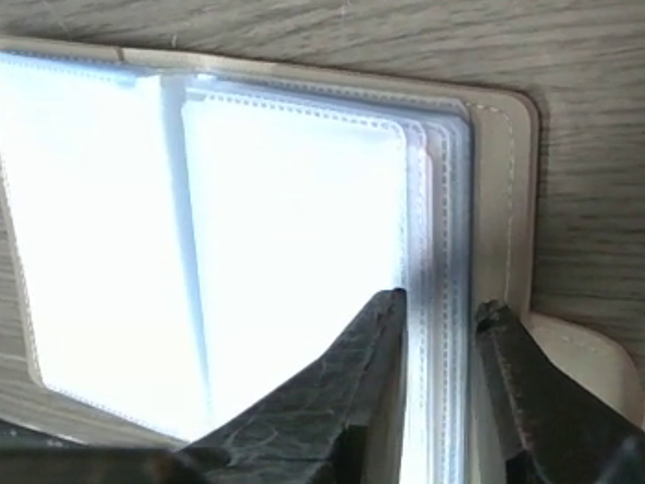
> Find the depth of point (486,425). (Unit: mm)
106 millimeters
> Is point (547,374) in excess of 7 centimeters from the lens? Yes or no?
Yes
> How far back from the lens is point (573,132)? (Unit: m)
0.130 meters
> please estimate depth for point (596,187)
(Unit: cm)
13.1 centimeters
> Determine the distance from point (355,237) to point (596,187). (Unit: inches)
1.9 inches
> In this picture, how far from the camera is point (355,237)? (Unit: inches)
6.2 inches
